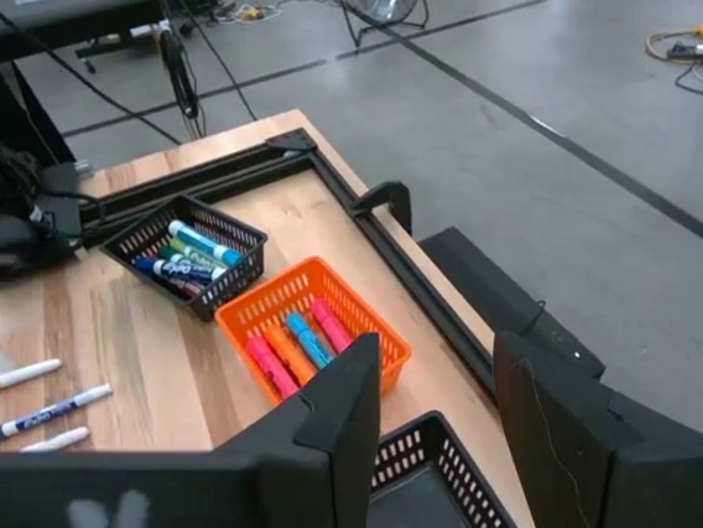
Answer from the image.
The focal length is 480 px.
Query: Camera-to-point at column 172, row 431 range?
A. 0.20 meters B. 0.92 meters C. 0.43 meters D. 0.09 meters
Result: C
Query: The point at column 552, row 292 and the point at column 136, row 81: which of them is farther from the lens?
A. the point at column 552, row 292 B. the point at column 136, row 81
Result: B
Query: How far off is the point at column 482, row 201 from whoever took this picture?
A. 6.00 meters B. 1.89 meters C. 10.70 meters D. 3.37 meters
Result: B
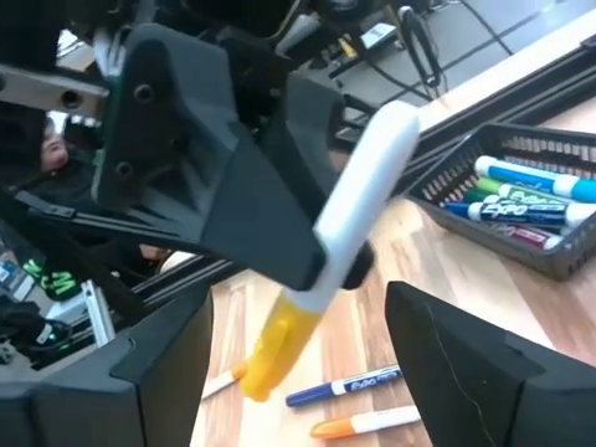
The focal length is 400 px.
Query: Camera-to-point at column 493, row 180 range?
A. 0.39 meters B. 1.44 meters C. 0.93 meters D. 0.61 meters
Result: A
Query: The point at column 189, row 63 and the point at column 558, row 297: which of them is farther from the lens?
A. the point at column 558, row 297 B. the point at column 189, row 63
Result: A
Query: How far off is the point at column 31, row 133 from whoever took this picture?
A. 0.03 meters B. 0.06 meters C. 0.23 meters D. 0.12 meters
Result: D
